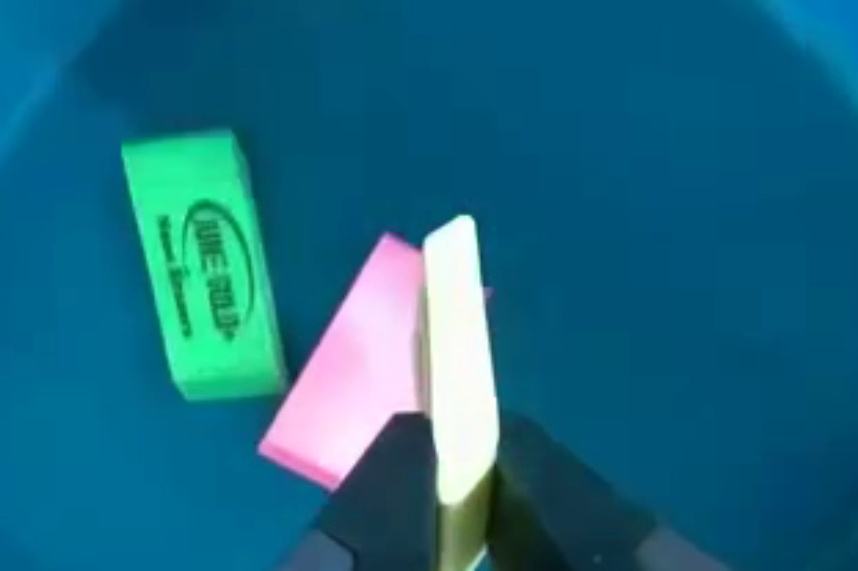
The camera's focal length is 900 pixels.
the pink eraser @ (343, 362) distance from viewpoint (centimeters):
16.2
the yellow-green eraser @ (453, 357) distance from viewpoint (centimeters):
10.4
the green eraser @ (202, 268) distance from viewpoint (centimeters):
15.5
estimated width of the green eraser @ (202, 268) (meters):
0.020
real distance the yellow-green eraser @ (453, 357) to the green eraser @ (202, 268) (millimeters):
65
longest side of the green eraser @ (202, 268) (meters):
0.048
